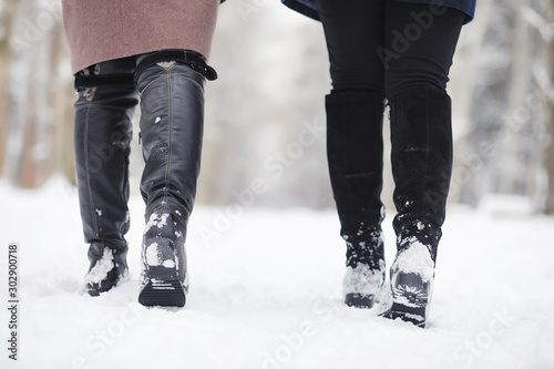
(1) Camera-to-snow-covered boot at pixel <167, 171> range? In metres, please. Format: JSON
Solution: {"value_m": 1.53}
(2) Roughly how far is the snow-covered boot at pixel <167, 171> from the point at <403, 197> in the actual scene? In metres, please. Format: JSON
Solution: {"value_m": 0.48}
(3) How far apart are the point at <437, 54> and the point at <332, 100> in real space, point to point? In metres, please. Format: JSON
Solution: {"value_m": 0.29}
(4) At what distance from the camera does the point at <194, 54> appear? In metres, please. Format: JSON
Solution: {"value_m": 1.63}
